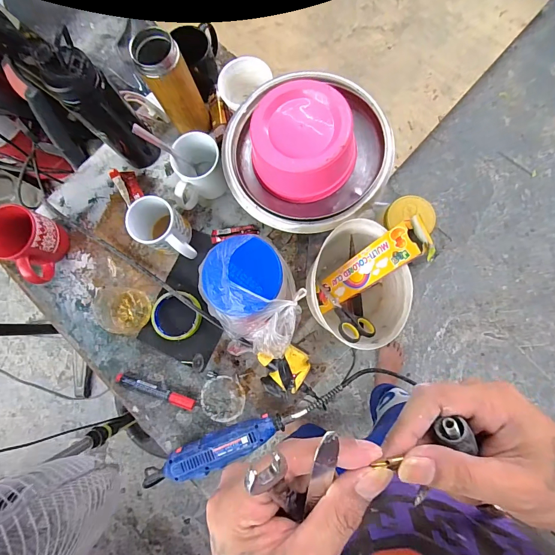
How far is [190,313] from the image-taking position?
1.998 ft

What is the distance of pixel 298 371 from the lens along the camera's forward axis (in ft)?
1.838

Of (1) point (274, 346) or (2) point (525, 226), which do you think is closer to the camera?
(1) point (274, 346)

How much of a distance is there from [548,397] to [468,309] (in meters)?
0.401

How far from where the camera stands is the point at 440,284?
1.332 meters

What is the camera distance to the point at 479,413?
191mm

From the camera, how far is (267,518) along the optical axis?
0.600ft

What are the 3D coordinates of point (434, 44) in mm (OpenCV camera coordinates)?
(642, -954, 1414)

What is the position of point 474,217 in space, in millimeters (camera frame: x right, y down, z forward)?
(779, -238, 1362)

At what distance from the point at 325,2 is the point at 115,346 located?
163.7cm

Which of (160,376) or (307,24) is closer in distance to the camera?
(160,376)

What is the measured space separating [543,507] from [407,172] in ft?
4.543

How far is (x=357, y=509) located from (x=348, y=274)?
0.378 meters

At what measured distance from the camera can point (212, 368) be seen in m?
0.609

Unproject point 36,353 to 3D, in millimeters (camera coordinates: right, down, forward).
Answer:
(-1022, 324, 1463)

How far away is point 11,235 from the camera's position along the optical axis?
575 mm

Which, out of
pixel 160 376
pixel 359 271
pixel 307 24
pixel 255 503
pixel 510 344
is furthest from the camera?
pixel 307 24

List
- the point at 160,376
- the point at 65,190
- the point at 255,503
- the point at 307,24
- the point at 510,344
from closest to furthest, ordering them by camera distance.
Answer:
the point at 255,503
the point at 160,376
the point at 65,190
the point at 510,344
the point at 307,24

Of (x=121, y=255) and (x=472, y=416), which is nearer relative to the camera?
(x=472, y=416)

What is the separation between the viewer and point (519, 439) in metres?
0.187

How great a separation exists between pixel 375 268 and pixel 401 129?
113.0 cm

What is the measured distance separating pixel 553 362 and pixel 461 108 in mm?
1041

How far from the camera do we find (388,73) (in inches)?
57.08
